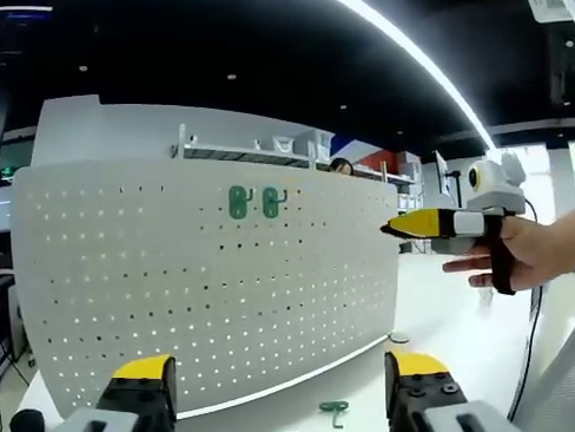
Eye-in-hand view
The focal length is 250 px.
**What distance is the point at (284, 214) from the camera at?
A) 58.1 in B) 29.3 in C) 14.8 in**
C

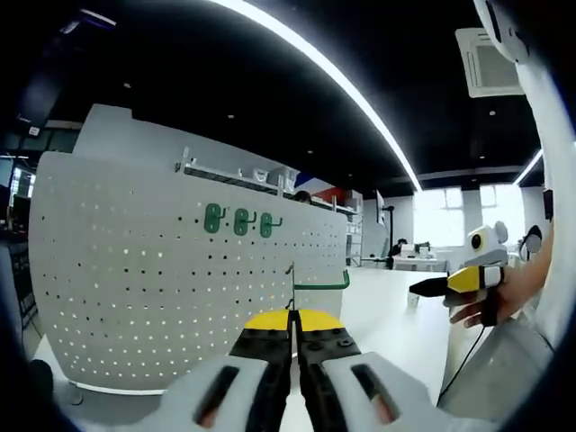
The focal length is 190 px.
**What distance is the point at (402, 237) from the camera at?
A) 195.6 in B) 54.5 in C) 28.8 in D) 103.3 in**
A

